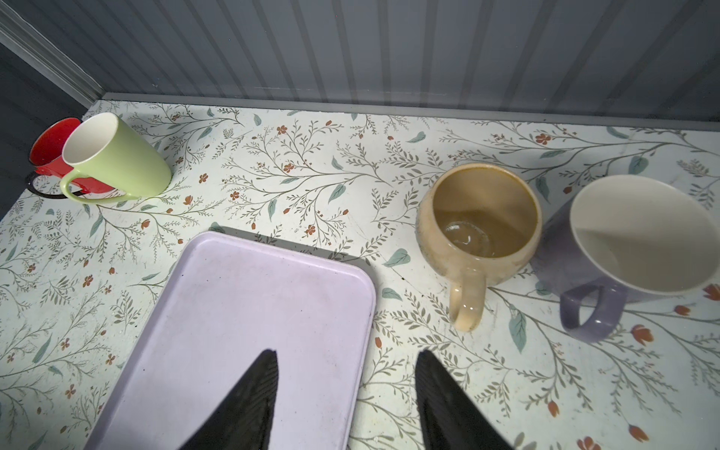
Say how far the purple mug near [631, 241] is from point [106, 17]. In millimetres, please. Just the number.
770
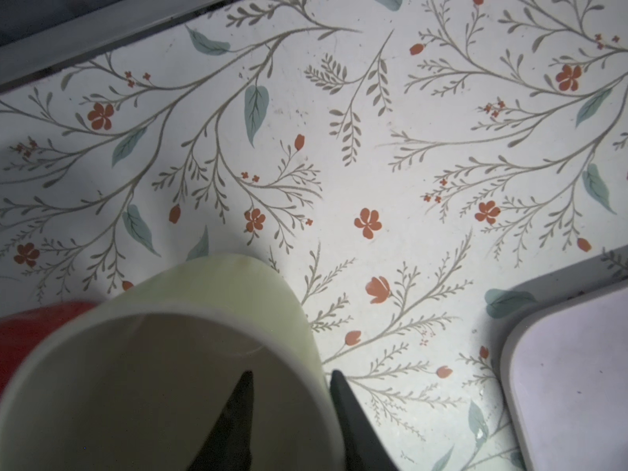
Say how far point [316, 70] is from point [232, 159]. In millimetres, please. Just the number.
72
